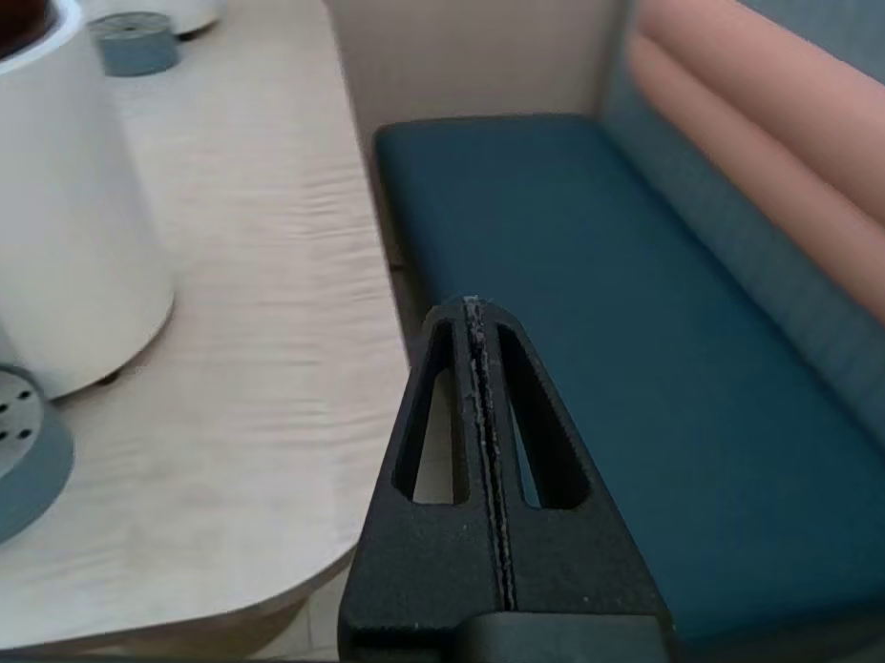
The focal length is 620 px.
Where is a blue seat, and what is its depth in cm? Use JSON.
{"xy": [794, 540], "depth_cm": 73.0}
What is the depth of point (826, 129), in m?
0.763
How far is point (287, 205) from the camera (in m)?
0.636
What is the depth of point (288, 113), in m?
0.779
